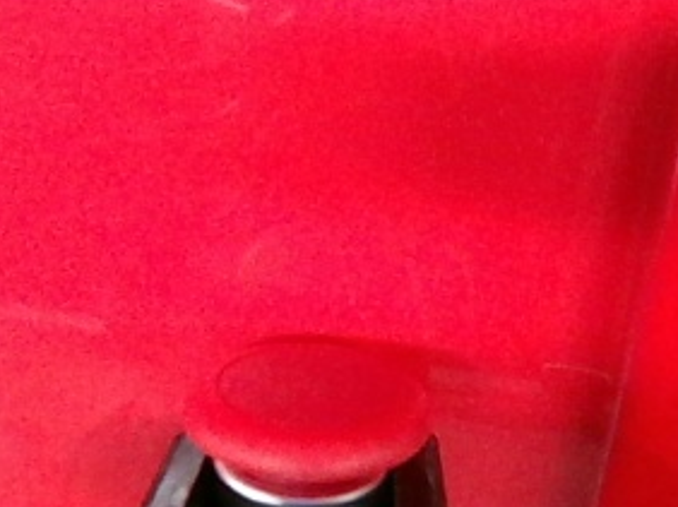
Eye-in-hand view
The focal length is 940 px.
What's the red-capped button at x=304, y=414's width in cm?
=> Edge to edge, the red-capped button at x=304, y=414 spans 3.6 cm.
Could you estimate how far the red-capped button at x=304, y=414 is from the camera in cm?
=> The red-capped button at x=304, y=414 sits 14.0 cm from the camera.
